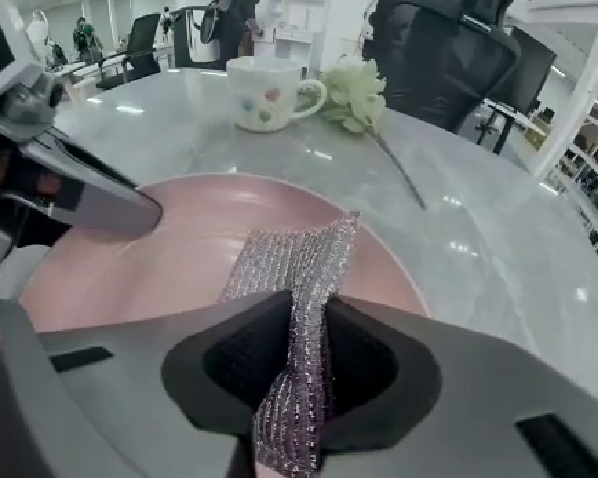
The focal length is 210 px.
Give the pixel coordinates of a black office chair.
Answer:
[449, 33]

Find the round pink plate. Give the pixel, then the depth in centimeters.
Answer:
[161, 248], 14.6 centimeters

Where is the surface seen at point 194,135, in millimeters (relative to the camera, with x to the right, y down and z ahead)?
(-146, -136, 248)

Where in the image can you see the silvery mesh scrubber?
[294, 269]

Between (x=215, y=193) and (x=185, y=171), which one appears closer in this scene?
(x=215, y=193)

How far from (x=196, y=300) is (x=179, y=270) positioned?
0.026m

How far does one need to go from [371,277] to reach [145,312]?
0.153 m

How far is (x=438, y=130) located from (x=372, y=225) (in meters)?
0.341

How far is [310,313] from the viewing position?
105mm

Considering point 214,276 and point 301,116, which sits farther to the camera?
point 301,116

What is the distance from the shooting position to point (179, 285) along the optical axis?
0.450 feet

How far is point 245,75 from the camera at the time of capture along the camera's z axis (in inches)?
7.56

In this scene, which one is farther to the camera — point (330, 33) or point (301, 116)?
point (330, 33)

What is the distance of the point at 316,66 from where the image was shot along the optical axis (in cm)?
262.7

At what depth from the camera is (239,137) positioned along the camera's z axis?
25.2 centimetres

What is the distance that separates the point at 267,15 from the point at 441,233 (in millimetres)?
4095

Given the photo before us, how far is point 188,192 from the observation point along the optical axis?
6.11 inches

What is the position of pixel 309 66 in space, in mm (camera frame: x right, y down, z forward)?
(151, -2763, 2662)

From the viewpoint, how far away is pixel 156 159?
21.4cm

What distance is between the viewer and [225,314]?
8.5cm
